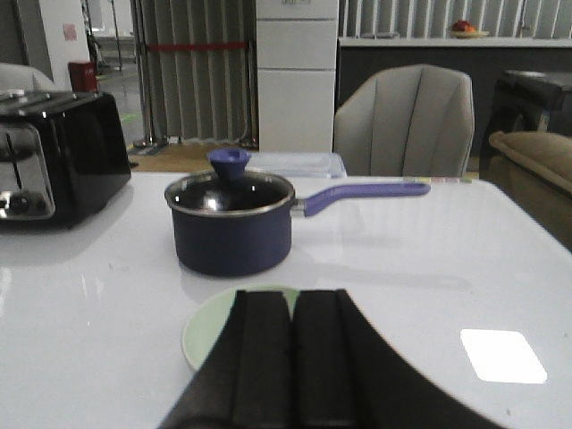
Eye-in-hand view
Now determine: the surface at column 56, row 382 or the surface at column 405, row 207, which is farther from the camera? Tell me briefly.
The farther one is the surface at column 405, row 207.
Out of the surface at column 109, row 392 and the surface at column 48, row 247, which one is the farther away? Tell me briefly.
Looks like the surface at column 48, row 247.
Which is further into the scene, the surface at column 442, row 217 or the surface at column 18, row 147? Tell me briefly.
It would be the surface at column 442, row 217.
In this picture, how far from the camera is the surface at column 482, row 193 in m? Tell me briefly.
0.854 m from the camera.
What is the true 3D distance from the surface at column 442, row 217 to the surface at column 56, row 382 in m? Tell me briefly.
Looks like 0.602 m.
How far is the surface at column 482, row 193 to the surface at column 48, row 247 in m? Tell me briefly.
The distance is about 0.757 m.
